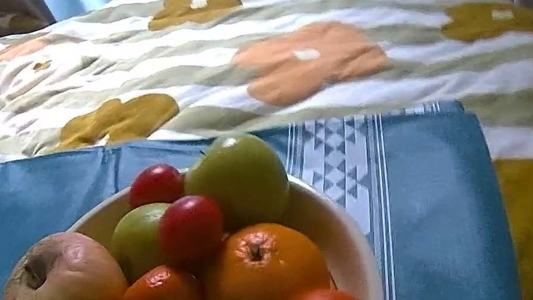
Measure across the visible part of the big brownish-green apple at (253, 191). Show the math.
Physical size: about 5.1 cm
Endpoints: (206, 150), (281, 216)
Apparent size = sqrt((281 - 206)^2 + (216 - 150)^2) = 100 px
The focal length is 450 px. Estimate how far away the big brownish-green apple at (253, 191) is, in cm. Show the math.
Depth = focal length * physical size / apparent size = 450 * 5.1 / 100 = 22.9 cm
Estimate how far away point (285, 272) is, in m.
0.19
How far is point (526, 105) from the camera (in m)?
0.60
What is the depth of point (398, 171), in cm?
29.0
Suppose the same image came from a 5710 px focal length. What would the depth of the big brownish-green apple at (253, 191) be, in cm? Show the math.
Depth = focal length * physical size / apparent size = 5710 * 5.1 / 100 = 291.2 cm
